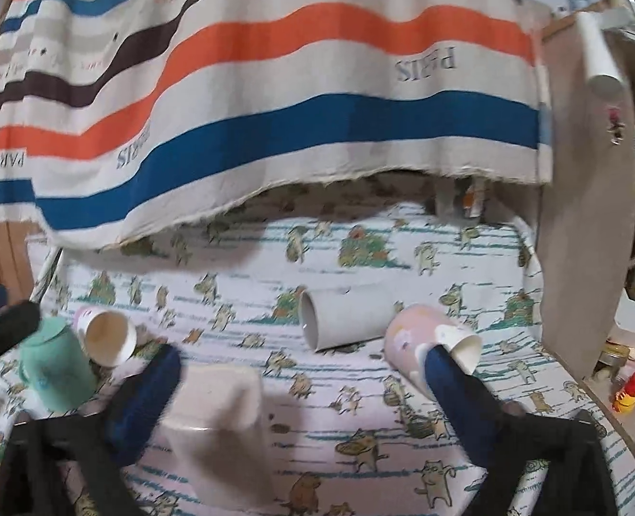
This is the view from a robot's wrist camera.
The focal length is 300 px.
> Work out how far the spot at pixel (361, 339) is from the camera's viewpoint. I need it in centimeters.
37.3 cm.
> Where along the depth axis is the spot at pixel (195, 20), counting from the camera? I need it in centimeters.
27.5 cm.
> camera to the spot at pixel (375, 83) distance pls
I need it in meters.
0.345 m.
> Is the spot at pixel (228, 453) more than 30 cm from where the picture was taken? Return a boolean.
False
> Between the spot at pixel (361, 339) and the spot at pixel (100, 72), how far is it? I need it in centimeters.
69.2 cm.
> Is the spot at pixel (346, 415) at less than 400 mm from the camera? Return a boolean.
True
